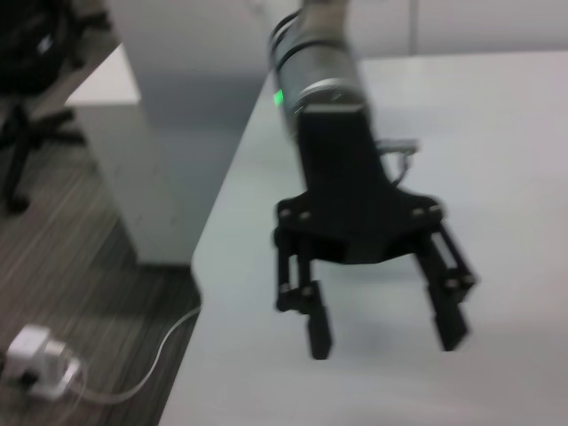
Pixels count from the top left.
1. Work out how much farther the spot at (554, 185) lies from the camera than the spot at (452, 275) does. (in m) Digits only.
0.223
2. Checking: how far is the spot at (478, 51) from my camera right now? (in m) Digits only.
0.711
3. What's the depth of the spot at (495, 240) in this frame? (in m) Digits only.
0.425
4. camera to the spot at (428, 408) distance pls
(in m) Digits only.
0.317
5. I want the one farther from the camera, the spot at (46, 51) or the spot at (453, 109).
spot at (46, 51)
